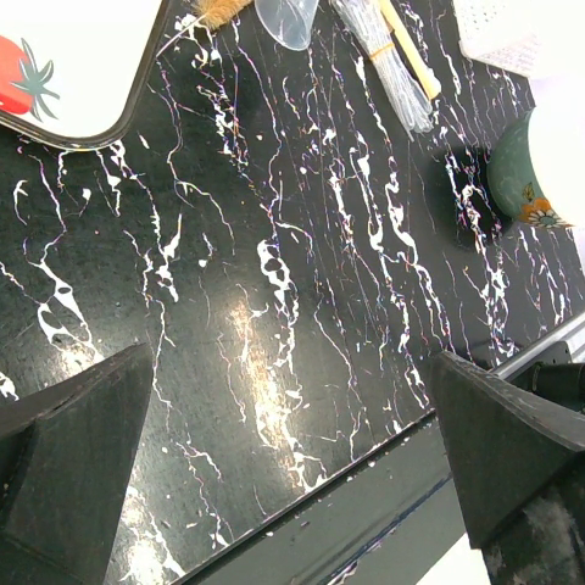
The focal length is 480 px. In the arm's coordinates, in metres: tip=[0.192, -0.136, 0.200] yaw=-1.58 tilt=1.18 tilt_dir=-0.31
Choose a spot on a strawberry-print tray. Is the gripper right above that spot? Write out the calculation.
Strawberry-print tray: pixel (31, 73)
Where the gripper would land: (115, 378)
Gap right in the picture ≈ -0.072 m
Gap up in the picture ≈ 0.186 m
Picture right, in the arm's axes = (cos(yaw), sin(yaw)) = (cos(-1.58), sin(-1.58)) = (-0.009, -1.000)
Picture up, in the arm's axes = (-sin(yaw), cos(yaw)) = (1.000, -0.009)
Move = gap right · picture right + gap up · picture up = -0.072 · (-0.009, -1.000) + 0.186 · (1.000, -0.009) = (0.187, 0.070) m
Goal = tip + move = (0.192, -0.136) + (0.187, 0.070) = (0.379, -0.066) m
Length of the move = √(0.187² + 0.070²) = 0.200 m
Lined up (within 0.02 m)? 0.200 ≥ 0.02, so no
